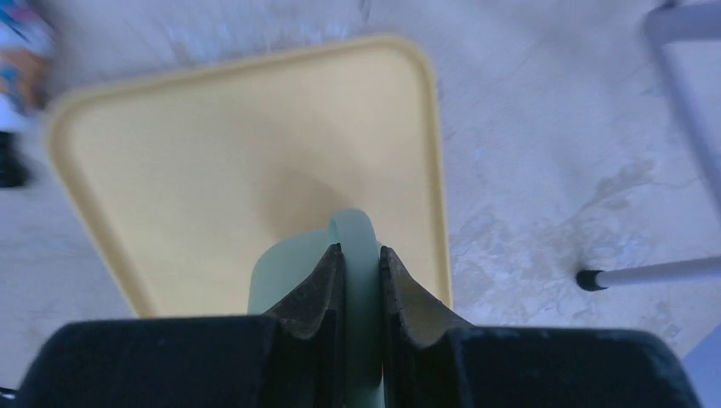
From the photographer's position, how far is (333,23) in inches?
8.35

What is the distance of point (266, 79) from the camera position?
0.21 metres

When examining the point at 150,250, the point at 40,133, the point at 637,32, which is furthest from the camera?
the point at 637,32

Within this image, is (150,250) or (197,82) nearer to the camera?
(197,82)

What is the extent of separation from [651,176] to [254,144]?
331 millimetres

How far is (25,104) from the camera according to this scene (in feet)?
0.57

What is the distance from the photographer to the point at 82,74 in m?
0.19

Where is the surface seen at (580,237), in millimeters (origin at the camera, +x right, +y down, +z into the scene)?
(190, 25, 327)

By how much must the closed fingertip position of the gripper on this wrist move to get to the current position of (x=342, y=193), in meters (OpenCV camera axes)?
(-0.015, -0.037, 0.104)

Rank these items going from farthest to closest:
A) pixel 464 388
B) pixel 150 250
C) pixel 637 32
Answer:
pixel 637 32, pixel 150 250, pixel 464 388

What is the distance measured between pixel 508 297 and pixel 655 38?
0.727 feet

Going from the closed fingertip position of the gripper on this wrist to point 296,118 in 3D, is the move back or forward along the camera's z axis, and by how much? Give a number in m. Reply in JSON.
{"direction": "forward", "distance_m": 0.077}

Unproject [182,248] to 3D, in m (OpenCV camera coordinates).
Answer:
(-0.121, 0.026, 0.240)

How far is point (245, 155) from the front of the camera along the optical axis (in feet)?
0.74

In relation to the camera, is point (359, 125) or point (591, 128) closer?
point (359, 125)

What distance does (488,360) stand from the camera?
32mm

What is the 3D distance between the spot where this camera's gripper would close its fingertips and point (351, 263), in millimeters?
31

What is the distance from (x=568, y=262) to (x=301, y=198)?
251 millimetres

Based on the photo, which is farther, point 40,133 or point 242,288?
point 242,288

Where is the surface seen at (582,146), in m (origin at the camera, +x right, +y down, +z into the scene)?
(0.170, -0.049, 0.289)

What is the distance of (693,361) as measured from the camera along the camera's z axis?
0.45 metres

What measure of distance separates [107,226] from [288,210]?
108 millimetres

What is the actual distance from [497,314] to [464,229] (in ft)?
0.34

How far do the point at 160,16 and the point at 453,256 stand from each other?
251 mm

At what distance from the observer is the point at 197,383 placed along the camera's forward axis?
0.03 metres

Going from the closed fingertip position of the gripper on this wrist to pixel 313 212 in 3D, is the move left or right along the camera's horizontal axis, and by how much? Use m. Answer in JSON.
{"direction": "left", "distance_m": 0.035}

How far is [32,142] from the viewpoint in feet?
0.65
